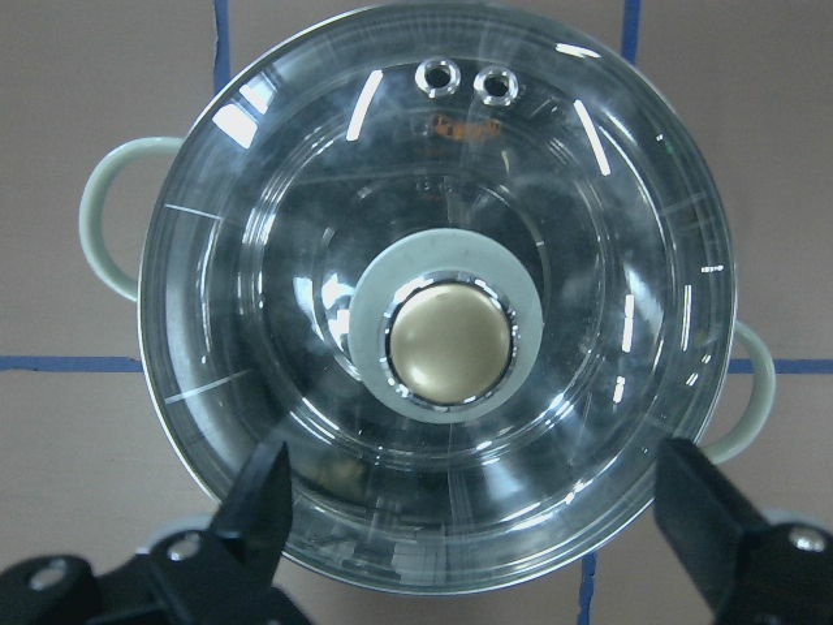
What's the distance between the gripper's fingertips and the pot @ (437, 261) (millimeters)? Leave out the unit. 70
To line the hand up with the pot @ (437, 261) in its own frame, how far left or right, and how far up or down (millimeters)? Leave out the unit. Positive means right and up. (-9, 45)
